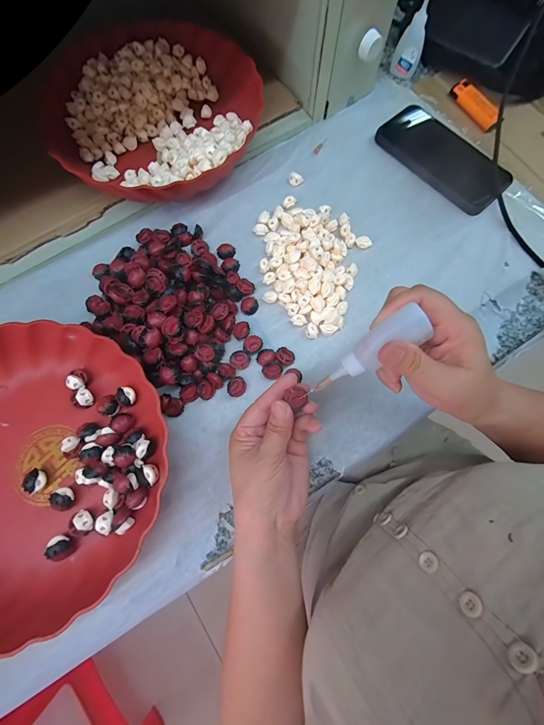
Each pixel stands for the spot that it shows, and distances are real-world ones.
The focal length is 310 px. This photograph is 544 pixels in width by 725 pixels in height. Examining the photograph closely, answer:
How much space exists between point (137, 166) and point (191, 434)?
1.040 feet

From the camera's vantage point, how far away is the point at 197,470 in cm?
29.1

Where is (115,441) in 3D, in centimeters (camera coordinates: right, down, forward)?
(-14.5, 7.4, 28.5)

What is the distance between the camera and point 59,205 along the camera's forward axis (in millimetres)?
354

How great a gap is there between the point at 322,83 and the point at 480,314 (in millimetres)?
333

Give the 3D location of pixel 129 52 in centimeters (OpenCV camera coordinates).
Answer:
(-16.9, -37.0, 36.7)

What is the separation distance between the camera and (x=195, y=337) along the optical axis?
11.60 inches

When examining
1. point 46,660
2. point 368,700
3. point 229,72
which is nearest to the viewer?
point 368,700

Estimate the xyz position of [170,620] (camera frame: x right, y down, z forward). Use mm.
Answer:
(-314, 804, 956)

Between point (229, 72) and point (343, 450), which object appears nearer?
point (343, 450)

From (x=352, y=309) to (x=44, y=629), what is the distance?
37.4 cm

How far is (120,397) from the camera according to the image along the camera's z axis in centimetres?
29.1

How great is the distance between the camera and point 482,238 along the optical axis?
35.9 cm

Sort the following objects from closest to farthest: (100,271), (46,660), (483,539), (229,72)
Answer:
(483,539) → (46,660) → (100,271) → (229,72)

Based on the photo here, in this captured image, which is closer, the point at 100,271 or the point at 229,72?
the point at 100,271

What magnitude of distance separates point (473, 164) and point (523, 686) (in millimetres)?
475

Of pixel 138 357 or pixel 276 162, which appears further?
pixel 276 162

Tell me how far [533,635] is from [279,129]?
1.699 ft

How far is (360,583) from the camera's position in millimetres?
222

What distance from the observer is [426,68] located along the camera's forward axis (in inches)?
17.43

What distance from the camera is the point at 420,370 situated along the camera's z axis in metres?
0.203

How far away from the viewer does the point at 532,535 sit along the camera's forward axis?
0.184 m

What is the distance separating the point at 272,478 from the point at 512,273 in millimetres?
349
